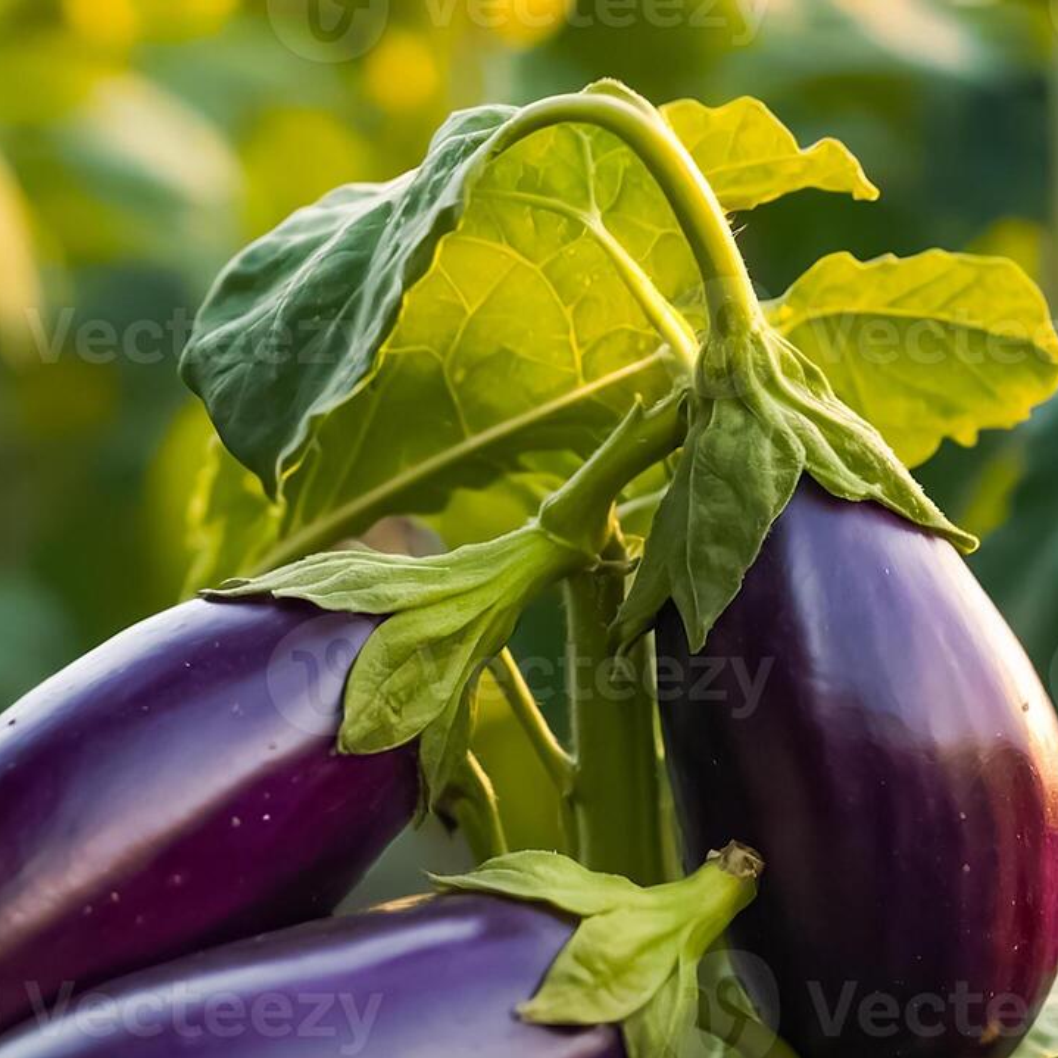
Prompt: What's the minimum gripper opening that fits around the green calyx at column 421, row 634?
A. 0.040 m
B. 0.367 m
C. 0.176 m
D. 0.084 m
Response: A.

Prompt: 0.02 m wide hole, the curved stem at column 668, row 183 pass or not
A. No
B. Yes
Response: B.

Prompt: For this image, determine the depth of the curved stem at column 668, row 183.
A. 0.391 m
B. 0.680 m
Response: B.

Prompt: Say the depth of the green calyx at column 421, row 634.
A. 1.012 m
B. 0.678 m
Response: B.

